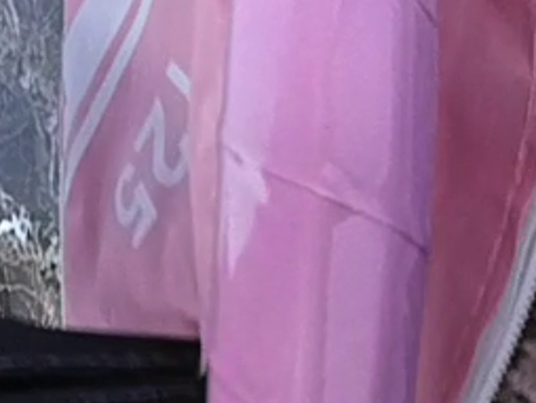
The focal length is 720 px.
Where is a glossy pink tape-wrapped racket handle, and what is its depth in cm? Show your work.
Location: (330, 96)
Endpoints: (217, 297), (421, 308)
Apparent size = sqrt((421 - 217)^2 + (308 - 297)^2) = 204 px
Physical size ≈ 2.3 cm
Depth = focal length * physical size / apparent size = 720 * 2.3 / 204 = 8.1 cm
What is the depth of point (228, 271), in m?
0.082
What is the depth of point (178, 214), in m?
0.151
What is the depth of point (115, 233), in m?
0.166
